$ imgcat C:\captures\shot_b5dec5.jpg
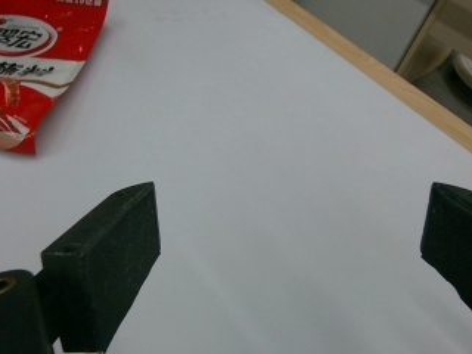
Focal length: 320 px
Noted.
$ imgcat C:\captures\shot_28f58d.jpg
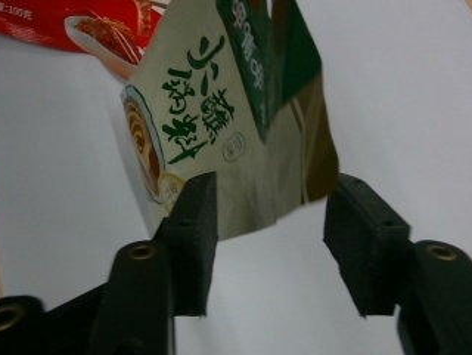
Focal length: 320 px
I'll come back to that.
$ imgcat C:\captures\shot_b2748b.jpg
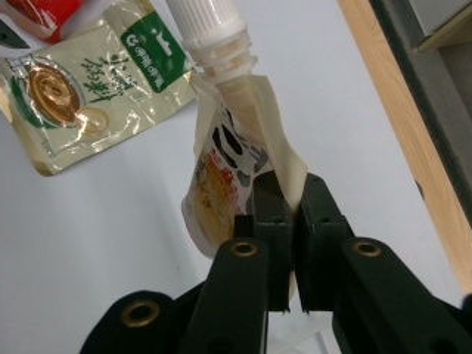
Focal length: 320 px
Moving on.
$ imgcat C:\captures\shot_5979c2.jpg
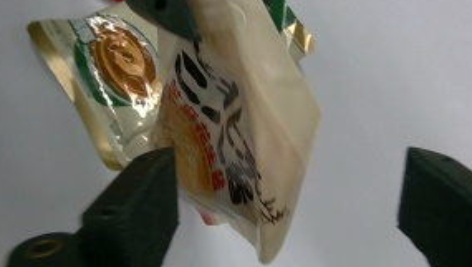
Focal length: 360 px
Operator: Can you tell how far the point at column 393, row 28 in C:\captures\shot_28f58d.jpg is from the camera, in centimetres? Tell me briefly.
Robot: Maybe 32.7 cm.
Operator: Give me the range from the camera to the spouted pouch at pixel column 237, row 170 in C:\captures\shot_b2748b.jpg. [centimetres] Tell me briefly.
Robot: Around 12.0 cm.
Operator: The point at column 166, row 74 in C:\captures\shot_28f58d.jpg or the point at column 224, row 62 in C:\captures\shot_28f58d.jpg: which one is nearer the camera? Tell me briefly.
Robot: the point at column 224, row 62 in C:\captures\shot_28f58d.jpg
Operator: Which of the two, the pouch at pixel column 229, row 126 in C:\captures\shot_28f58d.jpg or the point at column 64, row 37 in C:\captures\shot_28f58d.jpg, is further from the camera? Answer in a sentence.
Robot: The point at column 64, row 37 in C:\captures\shot_28f58d.jpg lies farther out.
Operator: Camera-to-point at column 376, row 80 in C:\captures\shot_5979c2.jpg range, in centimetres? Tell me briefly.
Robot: It's about 30.2 cm away.
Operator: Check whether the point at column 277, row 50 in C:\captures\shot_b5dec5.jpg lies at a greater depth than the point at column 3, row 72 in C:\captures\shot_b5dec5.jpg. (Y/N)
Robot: Y.
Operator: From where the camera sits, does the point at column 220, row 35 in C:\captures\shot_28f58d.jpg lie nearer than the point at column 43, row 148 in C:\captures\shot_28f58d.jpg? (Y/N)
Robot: Y.
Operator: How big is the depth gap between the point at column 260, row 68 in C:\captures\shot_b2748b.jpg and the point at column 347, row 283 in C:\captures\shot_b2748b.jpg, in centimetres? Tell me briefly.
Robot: Roughly 32.9 cm.
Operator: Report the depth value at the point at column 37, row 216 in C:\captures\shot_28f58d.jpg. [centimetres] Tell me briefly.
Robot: Somewhere near 20.9 cm.
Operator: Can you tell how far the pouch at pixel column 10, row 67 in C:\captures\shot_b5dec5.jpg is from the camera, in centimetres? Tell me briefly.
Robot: Roughly 31.1 cm from the viewpoint.
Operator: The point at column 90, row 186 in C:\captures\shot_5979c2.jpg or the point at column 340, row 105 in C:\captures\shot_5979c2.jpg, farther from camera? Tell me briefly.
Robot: the point at column 340, row 105 in C:\captures\shot_5979c2.jpg
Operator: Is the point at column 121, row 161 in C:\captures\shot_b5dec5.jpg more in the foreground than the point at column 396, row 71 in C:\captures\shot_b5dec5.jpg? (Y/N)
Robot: Y.
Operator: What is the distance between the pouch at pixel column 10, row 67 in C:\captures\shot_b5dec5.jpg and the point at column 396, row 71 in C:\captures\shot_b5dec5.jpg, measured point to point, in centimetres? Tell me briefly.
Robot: Close to 146.8 cm.
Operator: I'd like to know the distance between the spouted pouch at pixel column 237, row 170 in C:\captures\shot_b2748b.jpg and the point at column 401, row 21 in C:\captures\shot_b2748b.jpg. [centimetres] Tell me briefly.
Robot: The distance is about 165.0 cm.
